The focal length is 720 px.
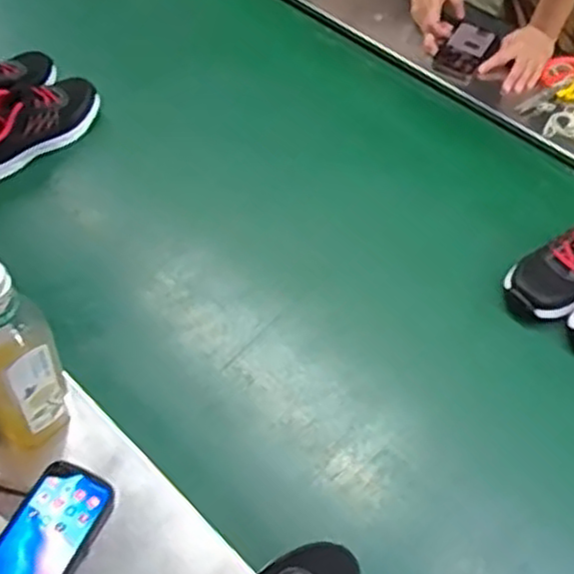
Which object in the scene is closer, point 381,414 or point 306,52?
point 381,414

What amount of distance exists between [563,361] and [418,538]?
11.72 inches

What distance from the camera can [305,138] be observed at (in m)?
1.202

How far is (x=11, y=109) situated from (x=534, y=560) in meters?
0.865

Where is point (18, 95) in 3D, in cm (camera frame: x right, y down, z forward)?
(-38.3, -27.3, 100.2)

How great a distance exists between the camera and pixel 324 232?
1062mm

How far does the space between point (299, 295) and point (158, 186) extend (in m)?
0.327

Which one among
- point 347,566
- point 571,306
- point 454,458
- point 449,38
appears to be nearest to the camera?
point 347,566

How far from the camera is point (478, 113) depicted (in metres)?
1.124

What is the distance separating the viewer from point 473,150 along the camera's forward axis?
1083mm

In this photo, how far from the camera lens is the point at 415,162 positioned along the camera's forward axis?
110.6cm

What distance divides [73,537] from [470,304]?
0.554 metres

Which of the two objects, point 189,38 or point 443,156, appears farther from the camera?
point 189,38

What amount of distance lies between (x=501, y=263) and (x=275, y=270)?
0.306m

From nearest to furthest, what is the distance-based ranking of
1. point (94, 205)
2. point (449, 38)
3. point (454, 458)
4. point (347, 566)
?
1. point (347, 566)
2. point (454, 458)
3. point (94, 205)
4. point (449, 38)

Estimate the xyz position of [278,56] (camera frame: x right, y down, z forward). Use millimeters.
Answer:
(-16, -414, 1270)

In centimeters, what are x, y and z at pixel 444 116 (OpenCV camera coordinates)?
(25.0, -27.1, 113.2)

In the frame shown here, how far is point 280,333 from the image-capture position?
0.898 meters

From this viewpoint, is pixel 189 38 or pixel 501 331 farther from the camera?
pixel 189 38

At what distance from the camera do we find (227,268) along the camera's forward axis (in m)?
0.992

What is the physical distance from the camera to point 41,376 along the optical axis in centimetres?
69.4

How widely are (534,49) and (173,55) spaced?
2.041 feet

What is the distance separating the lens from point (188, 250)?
1.024 m
